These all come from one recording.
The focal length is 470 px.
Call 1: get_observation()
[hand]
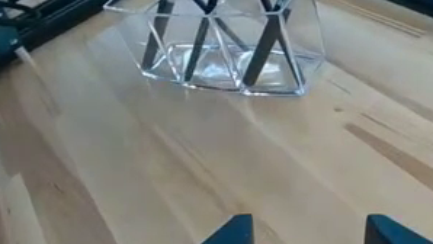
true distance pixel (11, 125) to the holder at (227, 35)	244 mm
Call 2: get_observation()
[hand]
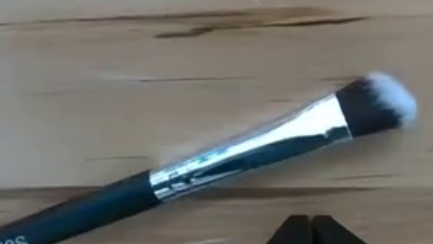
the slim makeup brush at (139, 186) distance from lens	99 mm
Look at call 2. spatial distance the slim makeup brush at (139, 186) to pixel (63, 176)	17 mm
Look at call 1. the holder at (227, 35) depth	425 mm
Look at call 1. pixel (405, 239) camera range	87 mm
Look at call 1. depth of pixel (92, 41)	584 mm
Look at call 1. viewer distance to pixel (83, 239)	350 mm
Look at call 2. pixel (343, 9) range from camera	82 mm
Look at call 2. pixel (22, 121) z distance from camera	96 mm
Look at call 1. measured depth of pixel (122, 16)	602 mm
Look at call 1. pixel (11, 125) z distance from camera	503 mm
